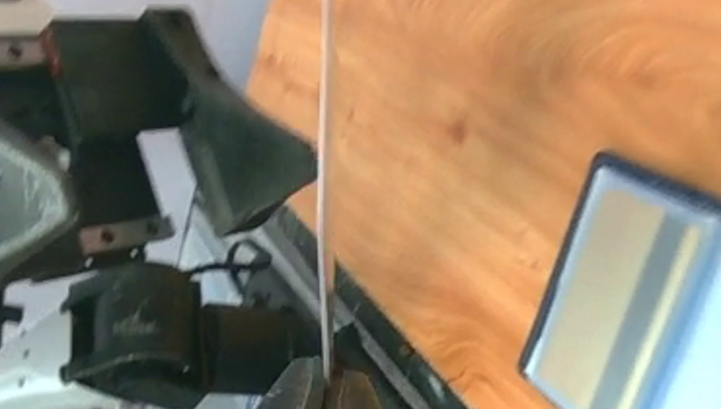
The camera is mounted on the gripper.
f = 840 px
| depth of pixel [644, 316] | 30.4cm |
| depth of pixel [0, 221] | 25.3cm |
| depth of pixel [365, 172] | 53.4cm |
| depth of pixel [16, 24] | 33.5cm |
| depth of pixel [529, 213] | 38.7cm |
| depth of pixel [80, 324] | 48.8cm |
